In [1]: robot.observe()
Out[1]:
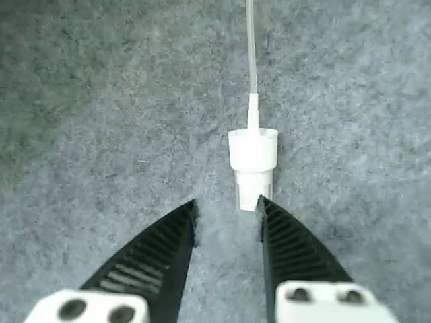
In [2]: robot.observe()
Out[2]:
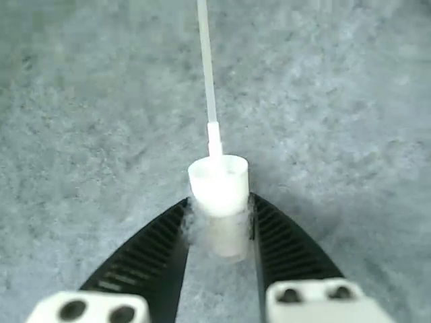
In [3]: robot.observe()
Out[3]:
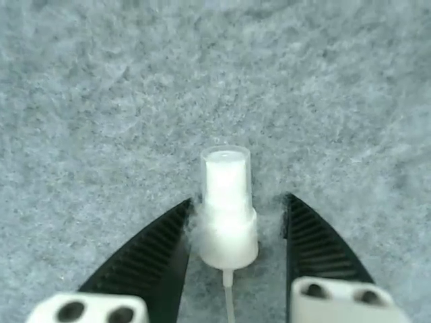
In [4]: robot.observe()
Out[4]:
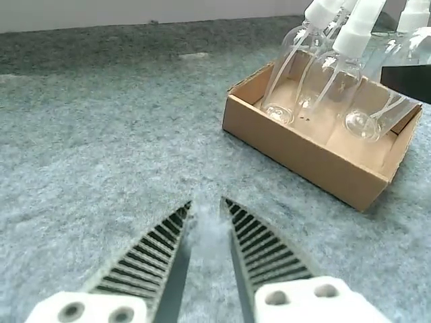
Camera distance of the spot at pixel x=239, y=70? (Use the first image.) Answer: From the look of it, the spot at pixel x=239, y=70 is 14.8 cm from the camera.
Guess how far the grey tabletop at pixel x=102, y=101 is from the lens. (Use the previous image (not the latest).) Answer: The grey tabletop at pixel x=102, y=101 is at a depth of 10.8 cm.
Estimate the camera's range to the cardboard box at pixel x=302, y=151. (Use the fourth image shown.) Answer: The photo places the cardboard box at pixel x=302, y=151 at a depth of 26.2 cm.
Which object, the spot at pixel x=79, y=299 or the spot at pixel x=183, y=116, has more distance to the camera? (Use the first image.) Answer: In terms of distance to the camera, between the spot at pixel x=79, y=299 and the spot at pixel x=183, y=116 the larger belongs to the spot at pixel x=183, y=116.
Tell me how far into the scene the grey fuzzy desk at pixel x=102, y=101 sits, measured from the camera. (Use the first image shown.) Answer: The camera is separated from the grey fuzzy desk at pixel x=102, y=101 by 16.3 cm.
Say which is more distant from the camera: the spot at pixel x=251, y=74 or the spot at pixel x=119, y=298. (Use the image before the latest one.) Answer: Of the spot at pixel x=251, y=74 and the spot at pixel x=119, y=298, the one farther from the camera is the spot at pixel x=251, y=74.
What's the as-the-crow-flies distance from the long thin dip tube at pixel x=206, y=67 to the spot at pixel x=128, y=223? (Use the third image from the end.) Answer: Taking depth into account, the long thin dip tube at pixel x=206, y=67 and the spot at pixel x=128, y=223 are 8.6 cm apart.
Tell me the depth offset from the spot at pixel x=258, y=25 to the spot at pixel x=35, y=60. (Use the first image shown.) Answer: Along the optical axis, the spot at pixel x=35, y=60 is offset behind the spot at pixel x=258, y=25 by 2.4 cm.
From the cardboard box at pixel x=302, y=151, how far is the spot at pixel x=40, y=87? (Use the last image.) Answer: The spot at pixel x=40, y=87 lies at a distance from the cardboard box at pixel x=302, y=151 of about 26.8 cm.
